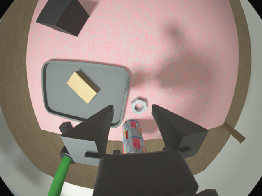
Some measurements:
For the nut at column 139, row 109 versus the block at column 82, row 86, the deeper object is the nut.
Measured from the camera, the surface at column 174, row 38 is 206 mm away.
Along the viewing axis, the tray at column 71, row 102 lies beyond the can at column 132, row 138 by 42 mm.
